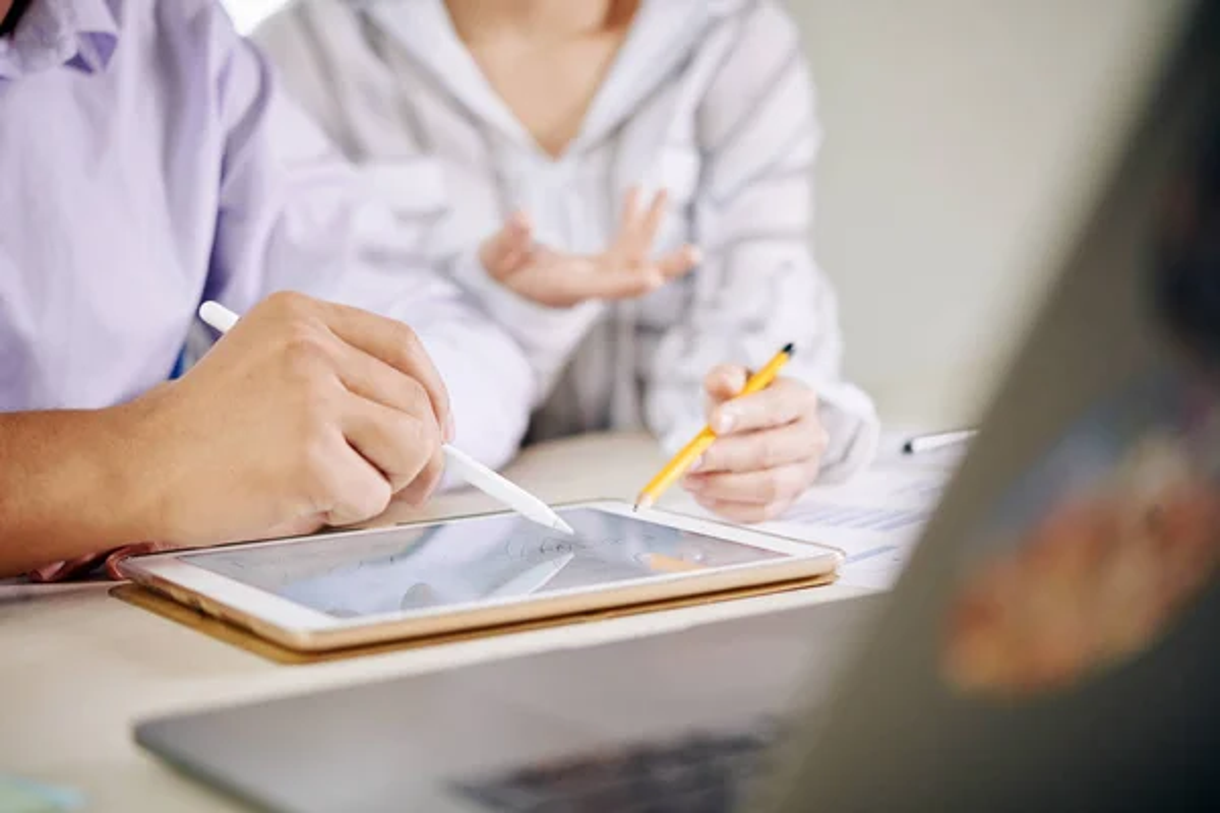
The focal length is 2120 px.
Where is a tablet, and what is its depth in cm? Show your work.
Pixel: (470, 576)
Edge pixels: (129, 576), (836, 551)
Size in pixels = √((836 − 129)² + (576 − 551)²) = 707 px
Actual size ≈ 27.1 cm
Depth = focal length × actual size ÷ size in pixels = 2120 × 27.1 ÷ 707 = 81.3 cm
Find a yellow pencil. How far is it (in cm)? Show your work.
Pixel: (708, 435)
Edge pixels: (637, 509), (791, 346)
Size in pixels = √((791 − 637)² + (509 − 346)²) = 224 px
Actual size ≈ 10.4 cm
Depth = focal length × actual size ÷ size in pixels = 2120 × 10.4 ÷ 224 = 98.4 cm
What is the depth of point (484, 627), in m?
0.758
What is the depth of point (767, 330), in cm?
137.7
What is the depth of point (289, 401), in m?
0.847
